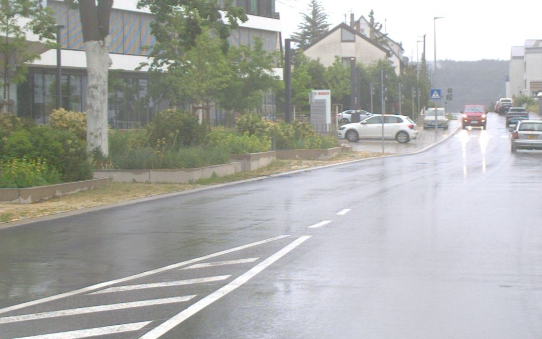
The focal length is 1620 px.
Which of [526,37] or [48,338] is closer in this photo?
[48,338]

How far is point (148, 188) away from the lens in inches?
1174

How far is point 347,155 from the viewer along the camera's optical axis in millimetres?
52500

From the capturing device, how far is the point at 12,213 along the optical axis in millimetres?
22955

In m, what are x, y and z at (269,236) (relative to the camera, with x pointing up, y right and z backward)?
(-0.80, -0.02, -19.66)

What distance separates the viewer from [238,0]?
42.7m

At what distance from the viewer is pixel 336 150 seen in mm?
54714

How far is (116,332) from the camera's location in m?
11.0

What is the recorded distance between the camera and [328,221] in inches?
891

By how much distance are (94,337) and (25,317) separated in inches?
43.5

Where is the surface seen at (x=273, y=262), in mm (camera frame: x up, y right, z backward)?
(-937, 31, -16478)

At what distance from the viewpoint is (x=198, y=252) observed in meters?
17.2

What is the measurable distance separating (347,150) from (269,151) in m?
10.4

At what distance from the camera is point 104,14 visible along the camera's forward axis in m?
39.1

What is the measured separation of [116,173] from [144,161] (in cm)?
304

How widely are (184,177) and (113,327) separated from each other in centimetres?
2350

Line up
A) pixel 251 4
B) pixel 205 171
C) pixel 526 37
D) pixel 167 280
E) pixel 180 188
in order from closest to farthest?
1. pixel 526 37
2. pixel 167 280
3. pixel 180 188
4. pixel 205 171
5. pixel 251 4

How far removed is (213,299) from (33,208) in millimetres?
11385

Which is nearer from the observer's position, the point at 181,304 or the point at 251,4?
the point at 181,304

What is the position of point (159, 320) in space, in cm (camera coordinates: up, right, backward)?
(-109, -81, -1180)

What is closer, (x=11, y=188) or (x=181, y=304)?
(x=181, y=304)

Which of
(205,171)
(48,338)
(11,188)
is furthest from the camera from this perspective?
(205,171)

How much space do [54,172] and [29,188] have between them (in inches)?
71.3
